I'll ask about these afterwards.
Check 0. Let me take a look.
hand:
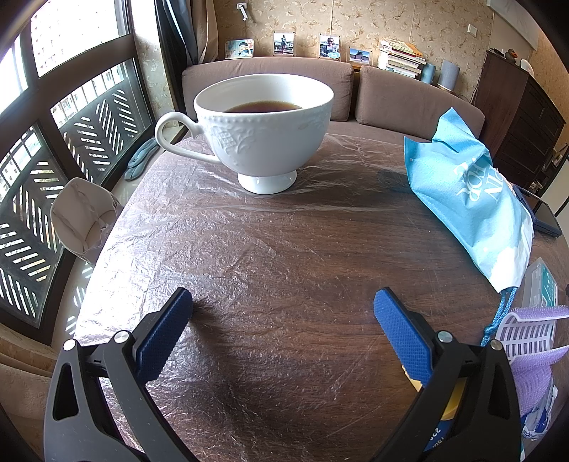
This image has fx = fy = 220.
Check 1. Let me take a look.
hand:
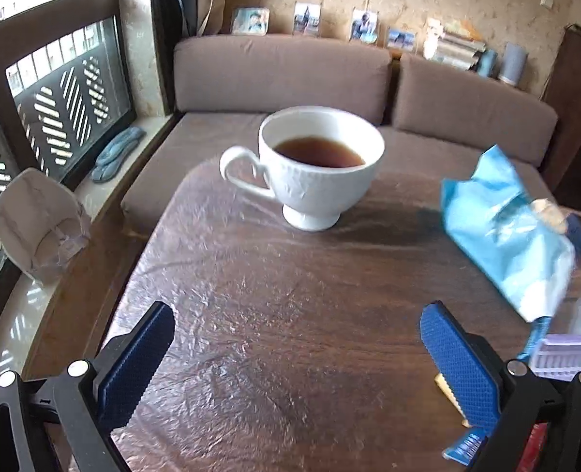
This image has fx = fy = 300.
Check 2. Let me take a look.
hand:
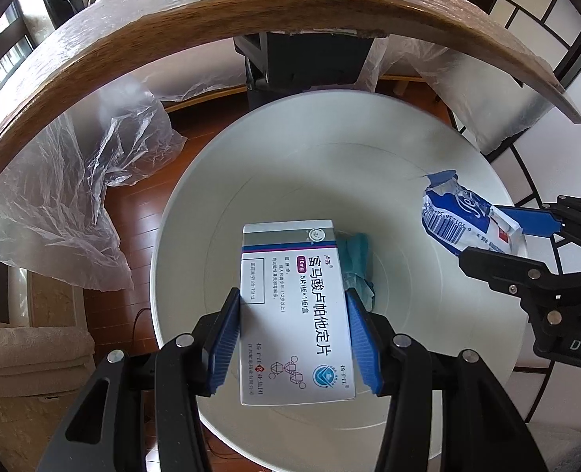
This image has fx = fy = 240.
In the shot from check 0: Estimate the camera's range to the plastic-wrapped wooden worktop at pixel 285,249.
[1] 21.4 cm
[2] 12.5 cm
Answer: 2
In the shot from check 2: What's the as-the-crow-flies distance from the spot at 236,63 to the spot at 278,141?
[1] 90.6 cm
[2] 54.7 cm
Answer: 2
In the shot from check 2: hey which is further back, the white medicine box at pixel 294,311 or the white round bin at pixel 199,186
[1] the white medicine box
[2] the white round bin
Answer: 2
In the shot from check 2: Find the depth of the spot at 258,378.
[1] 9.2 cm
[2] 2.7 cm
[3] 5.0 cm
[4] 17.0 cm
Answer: 1
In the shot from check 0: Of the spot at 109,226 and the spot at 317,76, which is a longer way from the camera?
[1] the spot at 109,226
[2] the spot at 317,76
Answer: 2
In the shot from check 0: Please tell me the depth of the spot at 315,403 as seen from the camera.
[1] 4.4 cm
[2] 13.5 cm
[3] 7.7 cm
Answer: 3
